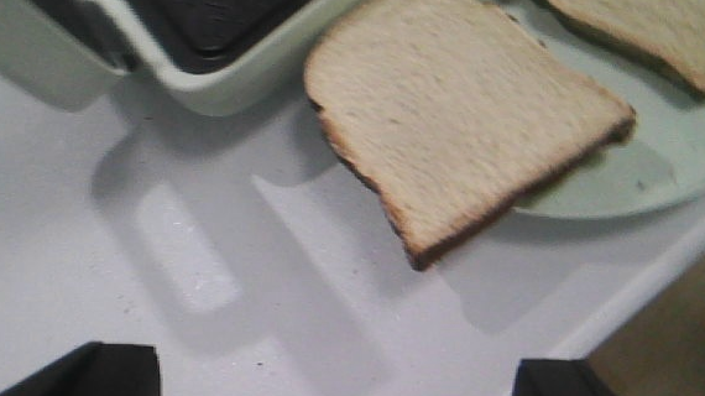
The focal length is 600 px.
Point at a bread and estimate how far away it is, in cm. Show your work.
Location: (453, 114)
Opposite edges: (349, 165), (537, 42)
Size in pixels = sqrt((537 - 349)**2 + (165 - 42)**2) = 225 px
Real size ~ 10.3 cm
Distance = focal length * real size / size in pixels = 600 * 10.3 / 225 = 27.5 cm
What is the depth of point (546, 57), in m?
0.272
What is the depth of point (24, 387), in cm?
8.7
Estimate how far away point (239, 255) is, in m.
0.317
